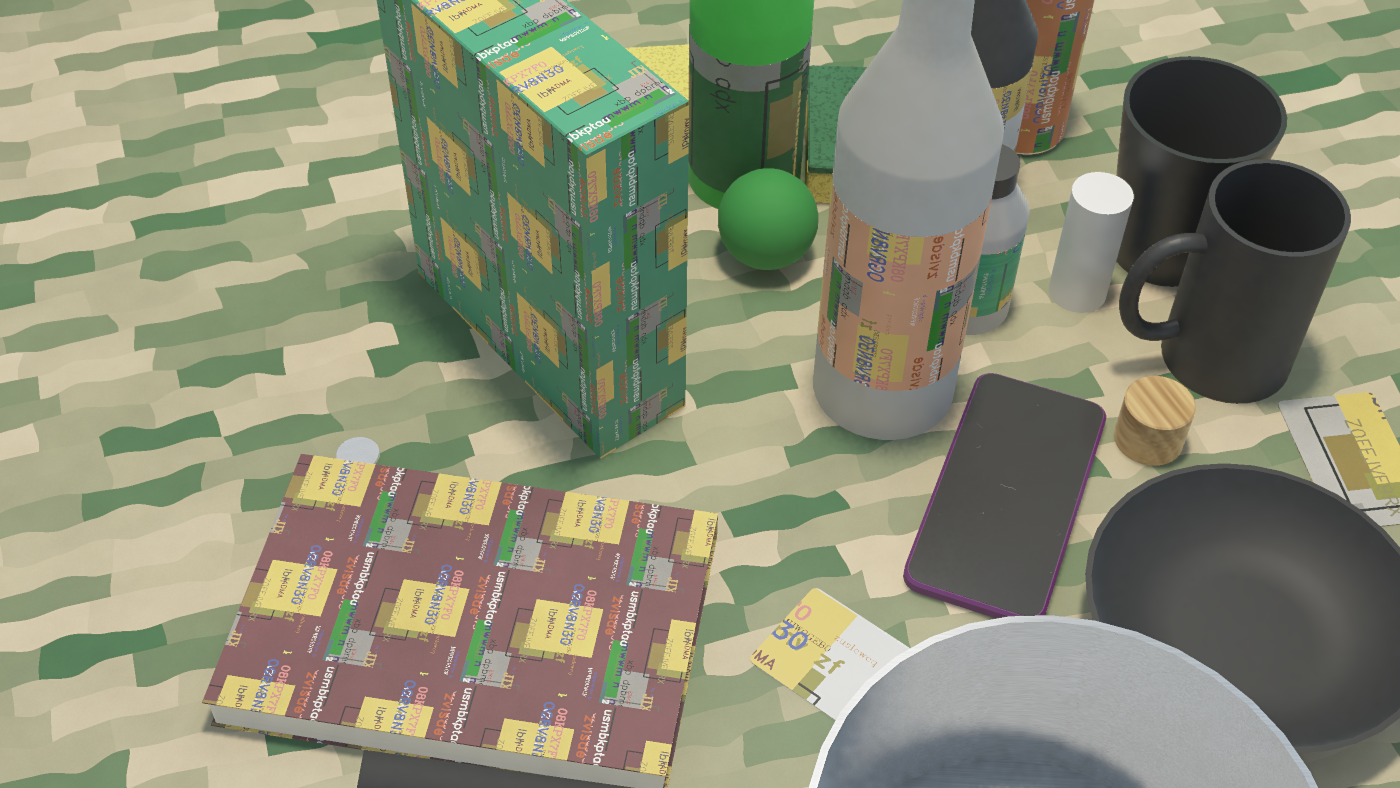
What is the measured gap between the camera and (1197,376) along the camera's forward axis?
94.4 cm

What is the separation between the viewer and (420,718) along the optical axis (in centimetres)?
79.5

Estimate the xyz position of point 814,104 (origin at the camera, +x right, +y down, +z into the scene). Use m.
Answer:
(0.068, -0.173, 1.054)

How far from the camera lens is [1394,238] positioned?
3.384 feet

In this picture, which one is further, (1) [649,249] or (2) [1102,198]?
(2) [1102,198]

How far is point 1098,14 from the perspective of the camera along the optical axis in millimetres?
1162

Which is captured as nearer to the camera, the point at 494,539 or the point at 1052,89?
the point at 494,539

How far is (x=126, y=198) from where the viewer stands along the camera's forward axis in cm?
103.8

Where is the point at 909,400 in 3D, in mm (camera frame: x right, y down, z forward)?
(107, 3, 906)

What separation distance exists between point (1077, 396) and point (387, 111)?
45.5cm

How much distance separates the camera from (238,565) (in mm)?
872

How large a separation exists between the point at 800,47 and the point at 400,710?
41.4cm

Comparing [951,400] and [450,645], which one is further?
[951,400]

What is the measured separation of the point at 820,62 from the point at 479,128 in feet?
1.168

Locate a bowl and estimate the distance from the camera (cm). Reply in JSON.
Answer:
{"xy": [1261, 593], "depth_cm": 86.5}

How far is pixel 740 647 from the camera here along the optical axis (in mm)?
846

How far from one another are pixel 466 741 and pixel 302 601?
4.38 inches

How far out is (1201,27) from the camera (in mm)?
1155

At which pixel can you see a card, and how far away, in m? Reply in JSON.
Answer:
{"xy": [1349, 450], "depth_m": 0.928}
